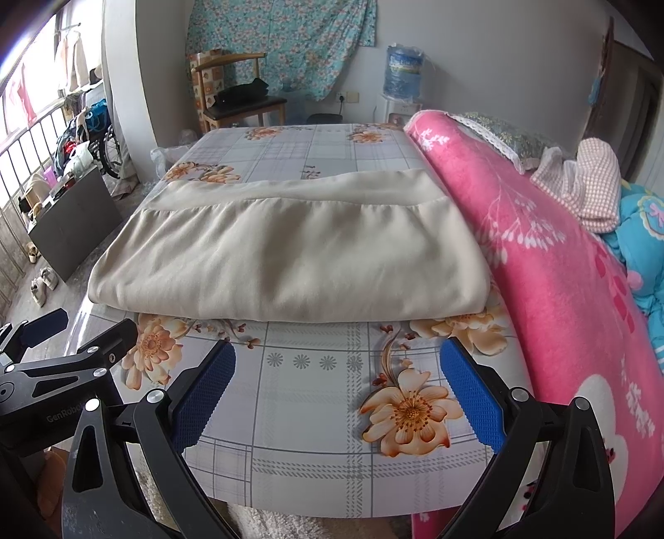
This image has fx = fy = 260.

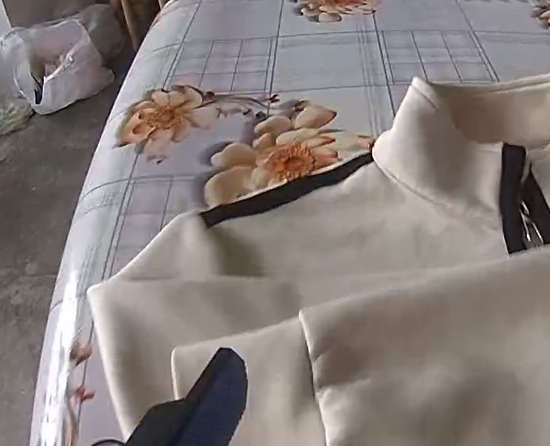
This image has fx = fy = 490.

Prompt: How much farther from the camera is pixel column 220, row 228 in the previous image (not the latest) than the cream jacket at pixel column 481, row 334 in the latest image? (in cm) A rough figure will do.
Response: 7

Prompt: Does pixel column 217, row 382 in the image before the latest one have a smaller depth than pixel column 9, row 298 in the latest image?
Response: Yes.

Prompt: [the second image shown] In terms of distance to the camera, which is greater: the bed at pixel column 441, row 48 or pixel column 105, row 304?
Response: bed at pixel column 441, row 48

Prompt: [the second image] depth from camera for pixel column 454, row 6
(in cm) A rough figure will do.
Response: 48

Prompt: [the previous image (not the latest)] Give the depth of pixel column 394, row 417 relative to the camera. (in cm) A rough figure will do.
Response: 19

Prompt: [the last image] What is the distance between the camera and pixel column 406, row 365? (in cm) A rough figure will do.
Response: 21

